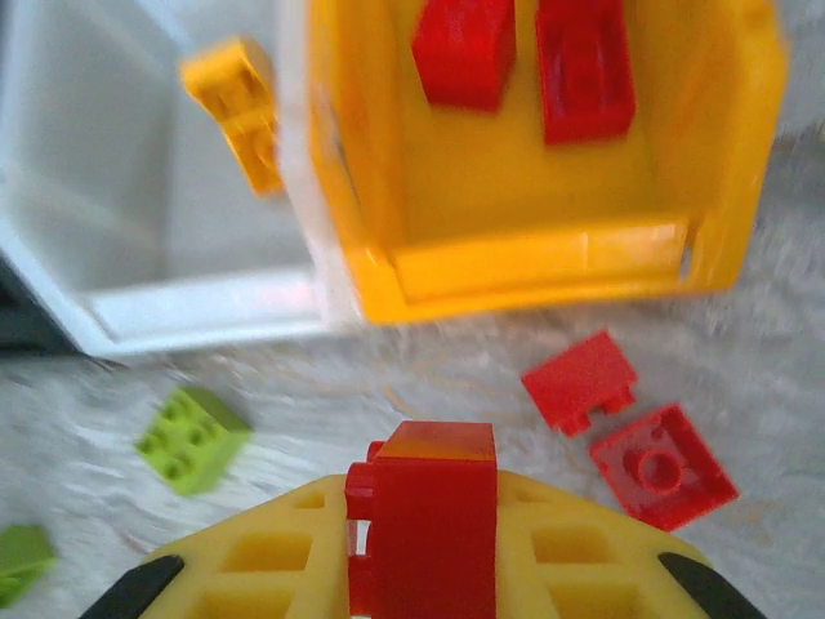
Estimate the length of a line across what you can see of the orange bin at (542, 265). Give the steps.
Physical size ≈ 12.1 cm
Edge pixels: (315, 161), (766, 161)
Size in pixels = 766 - 315 = 451 px
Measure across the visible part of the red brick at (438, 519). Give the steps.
Physical size ≈ 2.2 cm
Edge pixels: (348, 519), (496, 519)
Size in pixels = 496 - 348 = 148 px
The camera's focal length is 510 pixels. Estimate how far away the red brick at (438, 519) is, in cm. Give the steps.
Depth = focal length * physical size / size in pixels = 510 * 2.2 / 148 = 7.6 cm
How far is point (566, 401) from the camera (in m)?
0.16
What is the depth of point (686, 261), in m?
0.15
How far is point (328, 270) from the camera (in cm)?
16.6
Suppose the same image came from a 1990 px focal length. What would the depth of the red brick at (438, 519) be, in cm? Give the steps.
Depth = focal length * physical size / size in pixels = 1990 * 2.2 / 148 = 29.6 cm
